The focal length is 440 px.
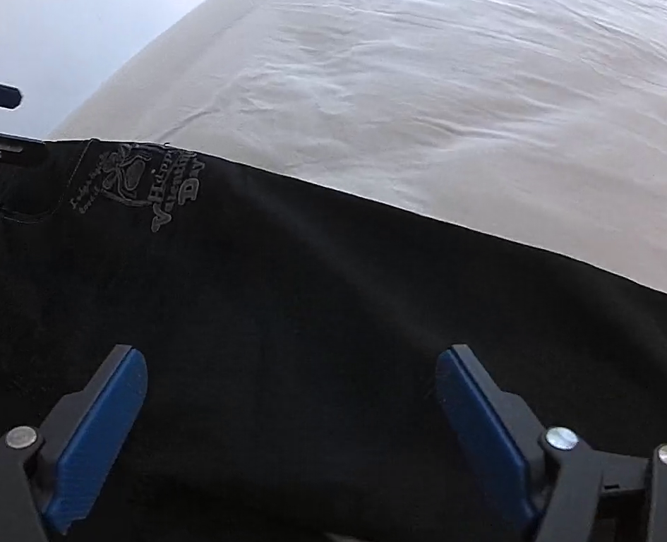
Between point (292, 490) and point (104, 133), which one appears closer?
point (292, 490)

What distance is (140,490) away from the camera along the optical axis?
186 mm

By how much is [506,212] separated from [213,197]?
0.197 metres

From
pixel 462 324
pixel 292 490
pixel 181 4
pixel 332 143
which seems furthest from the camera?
pixel 181 4

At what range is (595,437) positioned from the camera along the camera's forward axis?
200 millimetres

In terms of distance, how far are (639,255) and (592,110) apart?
15.2 cm

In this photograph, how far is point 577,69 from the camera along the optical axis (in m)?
0.352

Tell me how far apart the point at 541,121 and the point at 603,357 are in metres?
0.198

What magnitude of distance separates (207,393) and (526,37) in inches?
17.88

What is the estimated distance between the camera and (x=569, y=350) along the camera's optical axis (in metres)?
0.227

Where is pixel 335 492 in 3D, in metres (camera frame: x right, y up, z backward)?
(0.003, -0.103, -0.183)

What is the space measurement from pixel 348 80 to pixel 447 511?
0.333 m

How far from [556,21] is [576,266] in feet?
1.146

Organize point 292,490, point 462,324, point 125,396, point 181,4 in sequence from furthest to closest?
point 181,4 → point 462,324 → point 292,490 → point 125,396

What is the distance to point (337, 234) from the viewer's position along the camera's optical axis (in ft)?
0.884

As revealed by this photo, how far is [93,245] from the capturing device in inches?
10.46

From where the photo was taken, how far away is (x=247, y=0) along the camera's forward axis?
0.460 meters

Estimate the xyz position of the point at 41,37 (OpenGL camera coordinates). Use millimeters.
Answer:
(-836, 667, -902)

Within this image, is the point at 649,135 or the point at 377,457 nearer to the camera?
the point at 377,457

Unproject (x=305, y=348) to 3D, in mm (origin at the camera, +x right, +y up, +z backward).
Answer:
(-15, -43, -234)

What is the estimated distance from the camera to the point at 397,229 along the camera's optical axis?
0.887 ft

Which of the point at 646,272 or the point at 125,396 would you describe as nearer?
the point at 125,396

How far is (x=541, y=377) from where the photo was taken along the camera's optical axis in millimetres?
221
